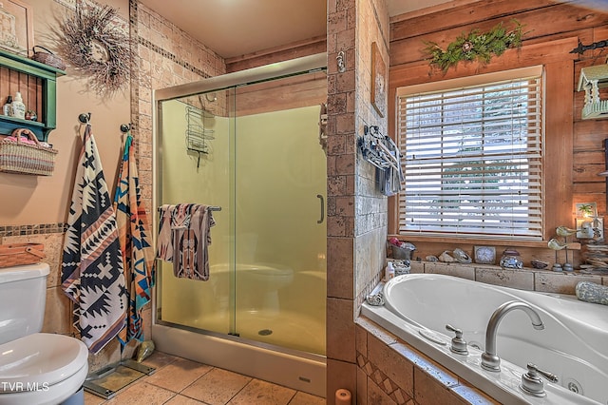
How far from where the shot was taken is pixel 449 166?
233 cm

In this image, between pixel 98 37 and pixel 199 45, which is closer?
pixel 98 37

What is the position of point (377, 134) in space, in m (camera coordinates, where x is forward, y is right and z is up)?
(1.69, 0.41, 0.38)

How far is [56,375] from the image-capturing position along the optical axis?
124 cm

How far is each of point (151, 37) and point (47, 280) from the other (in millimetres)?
1973

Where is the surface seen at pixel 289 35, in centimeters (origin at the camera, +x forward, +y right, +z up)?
(290, -14, 161)

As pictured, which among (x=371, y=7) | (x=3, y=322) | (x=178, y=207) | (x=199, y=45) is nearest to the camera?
(x=3, y=322)

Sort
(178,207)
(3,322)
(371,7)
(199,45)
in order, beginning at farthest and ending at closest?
(199,45), (178,207), (371,7), (3,322)

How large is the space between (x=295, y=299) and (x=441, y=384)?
1.40 meters

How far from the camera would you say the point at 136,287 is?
2.21 meters

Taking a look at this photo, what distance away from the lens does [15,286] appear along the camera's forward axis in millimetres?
1541

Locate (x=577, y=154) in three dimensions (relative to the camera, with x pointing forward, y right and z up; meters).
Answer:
(2.01, 1.83, 0.32)

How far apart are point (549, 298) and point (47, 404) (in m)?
2.60

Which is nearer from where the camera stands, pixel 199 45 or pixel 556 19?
pixel 556 19

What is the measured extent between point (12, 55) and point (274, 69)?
1.41m

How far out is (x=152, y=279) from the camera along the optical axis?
2.37 metres

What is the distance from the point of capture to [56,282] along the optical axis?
1858mm

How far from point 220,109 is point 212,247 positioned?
1.14 m

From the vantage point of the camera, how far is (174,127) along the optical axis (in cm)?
254

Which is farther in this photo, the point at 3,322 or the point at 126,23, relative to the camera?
the point at 126,23

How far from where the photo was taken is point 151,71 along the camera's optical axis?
247 cm

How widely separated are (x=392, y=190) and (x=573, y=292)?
1.28 meters

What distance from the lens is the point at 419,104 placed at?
2.43 meters
